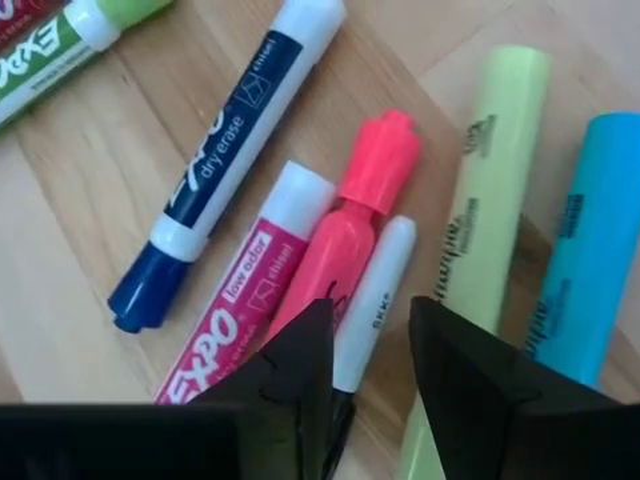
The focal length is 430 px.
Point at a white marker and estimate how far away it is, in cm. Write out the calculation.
Position in the image: (308, 20)
Endpoints: (200, 145), (246, 173)
Apparent span = √((246 − 200)² + (173 − 145)²) = 54 px
Actual span ≈ 1.6 cm
Distance = focal length × actual span / apparent span = 430 × 1.6 / 54 = 12.7 cm
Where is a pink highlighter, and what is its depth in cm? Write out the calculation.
Position in the image: (384, 155)
Endpoints: (321, 221), (373, 245)
Apparent span = √((373 − 321)² + (245 − 221)²) = 57 px
Actual span ≈ 1.6 cm
Distance = focal length × actual span / apparent span = 430 × 1.6 / 57 = 12.1 cm
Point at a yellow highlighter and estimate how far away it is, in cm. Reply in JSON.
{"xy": [503, 128], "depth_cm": 11.1}
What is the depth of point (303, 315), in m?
0.094
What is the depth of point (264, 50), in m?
0.129
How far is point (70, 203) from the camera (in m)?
0.160
